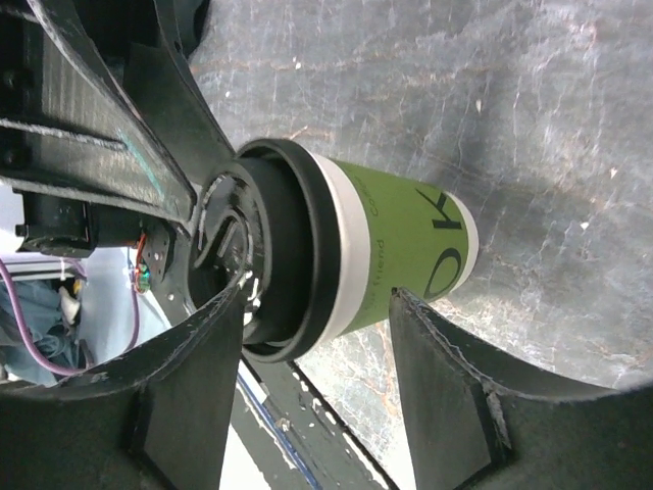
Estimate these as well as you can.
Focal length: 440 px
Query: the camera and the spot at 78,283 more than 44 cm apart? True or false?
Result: True.
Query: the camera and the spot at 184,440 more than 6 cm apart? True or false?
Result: True.
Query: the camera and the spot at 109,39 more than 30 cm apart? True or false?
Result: False.
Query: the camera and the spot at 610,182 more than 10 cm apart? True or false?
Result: True.
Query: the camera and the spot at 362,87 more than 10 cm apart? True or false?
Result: True.
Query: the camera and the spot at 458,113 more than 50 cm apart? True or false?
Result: False.
